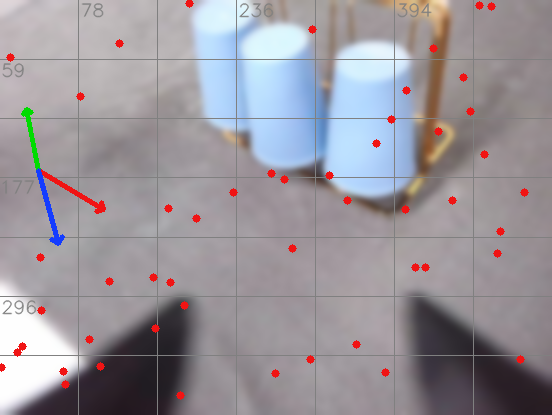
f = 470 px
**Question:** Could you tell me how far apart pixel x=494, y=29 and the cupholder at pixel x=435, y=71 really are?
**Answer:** 11.1 in

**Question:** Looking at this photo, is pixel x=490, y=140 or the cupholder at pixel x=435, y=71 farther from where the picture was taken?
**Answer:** pixel x=490, y=140

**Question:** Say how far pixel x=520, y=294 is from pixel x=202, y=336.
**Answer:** 10.2 in

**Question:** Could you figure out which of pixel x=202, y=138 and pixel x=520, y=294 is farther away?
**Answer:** pixel x=202, y=138

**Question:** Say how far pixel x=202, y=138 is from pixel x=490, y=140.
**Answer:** 12.3 in

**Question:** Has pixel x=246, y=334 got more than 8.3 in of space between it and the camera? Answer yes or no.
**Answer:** yes

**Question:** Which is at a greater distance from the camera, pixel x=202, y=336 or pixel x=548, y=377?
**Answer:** pixel x=202, y=336

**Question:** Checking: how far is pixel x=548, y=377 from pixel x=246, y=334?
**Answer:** 8.9 in

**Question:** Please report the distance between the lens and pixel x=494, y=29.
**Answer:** 22.3 in

